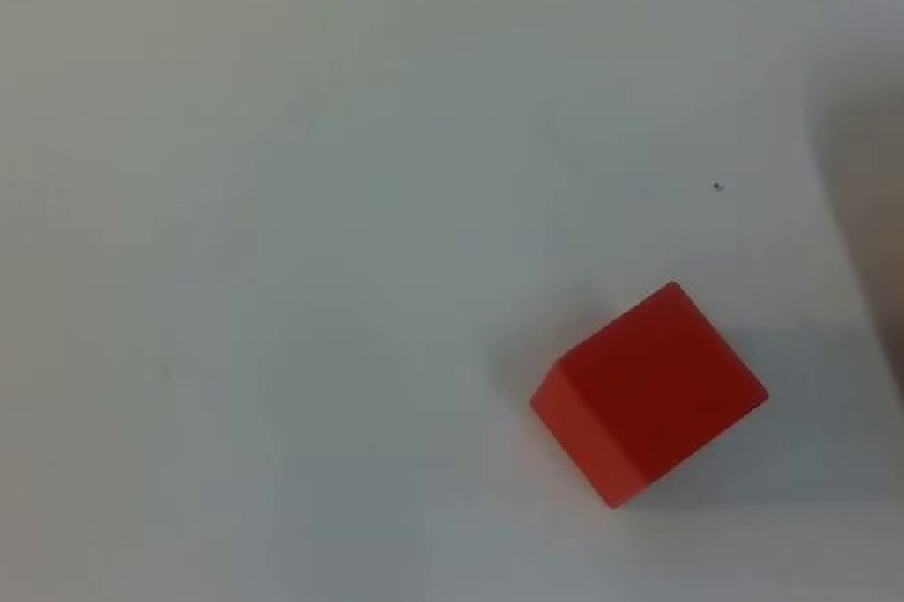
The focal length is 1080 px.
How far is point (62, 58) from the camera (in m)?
0.405
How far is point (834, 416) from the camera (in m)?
0.387
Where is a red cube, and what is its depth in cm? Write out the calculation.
Position in the image: (651, 393)
Opposite edges: (564, 451), (721, 337)
Size in the image = sqrt((721 - 564)**2 + (451 - 337)**2) = 194 px
Real size ~ 6.5 cm
Distance = focal length * real size / size in the image = 1080 * 6.5 / 194 = 36.2 cm
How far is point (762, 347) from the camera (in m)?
0.393
